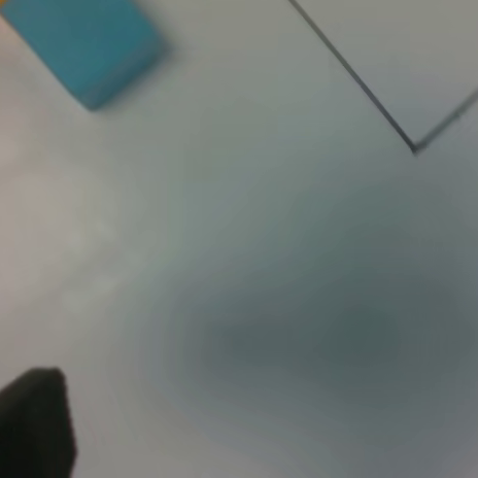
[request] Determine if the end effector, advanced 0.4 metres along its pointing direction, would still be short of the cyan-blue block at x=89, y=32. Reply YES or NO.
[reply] NO
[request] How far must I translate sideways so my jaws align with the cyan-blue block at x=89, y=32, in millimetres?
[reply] left by 69
